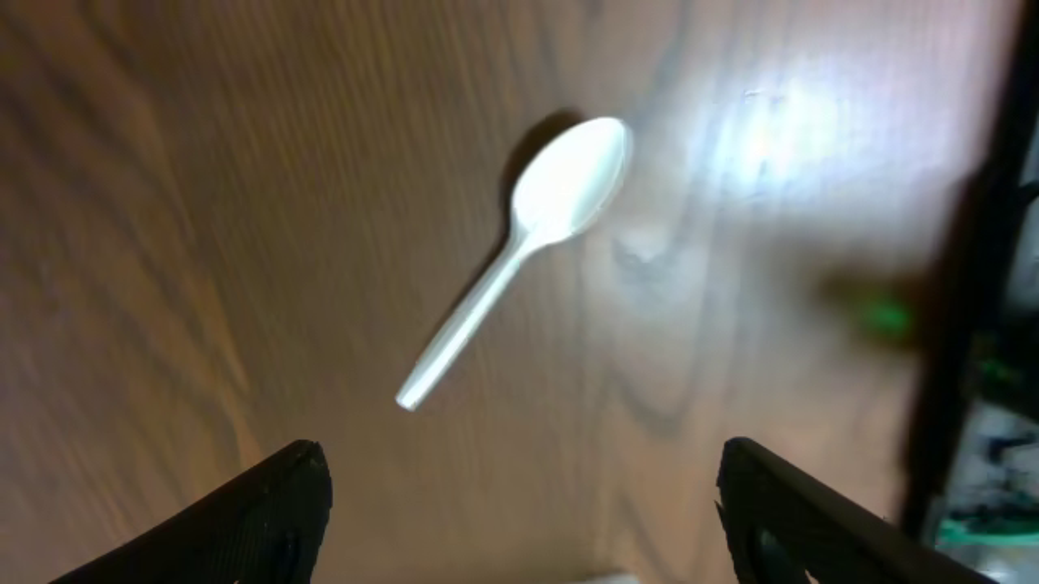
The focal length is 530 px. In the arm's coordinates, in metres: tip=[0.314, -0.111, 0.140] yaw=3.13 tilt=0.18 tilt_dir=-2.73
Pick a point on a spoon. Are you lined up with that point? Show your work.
Spoon: at (572, 177)
Going straight down, the gripper lands at: (459, 250)
Gap right in the picture ~ 0.051 m
Gap up in the picture ~ 0.032 m
Picture right, in the arm's axes = (cos(yaw), sin(yaw)) = (cos(3.13), sin(3.13)) = (-1.000, 0.012)
Picture up, in the arm's axes = (-sin(yaw), cos(yaw)) = (-0.012, -1.000)
Move = gap right * picture right + gap up * picture up = 0.051 * (-1.000, 0.012) + 0.032 * (-0.012, -1.000) = (-0.051, -0.031) m
Goal = tip + move = (0.314, -0.111) + (-0.051, -0.031) = (0.263, -0.142) m
Distance to move = sqrt((-0.051)**2 + (-0.031)**2) = 0.060 m
Lined up (within 0.02 m)? 0.060 >= 0.02, so no
